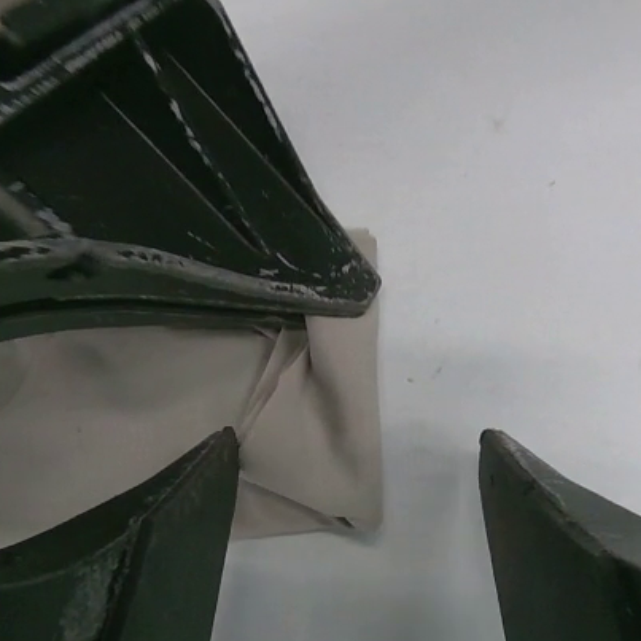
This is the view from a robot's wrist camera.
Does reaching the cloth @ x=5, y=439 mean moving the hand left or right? Left.
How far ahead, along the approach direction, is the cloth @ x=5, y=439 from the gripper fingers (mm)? ~26 millimetres.
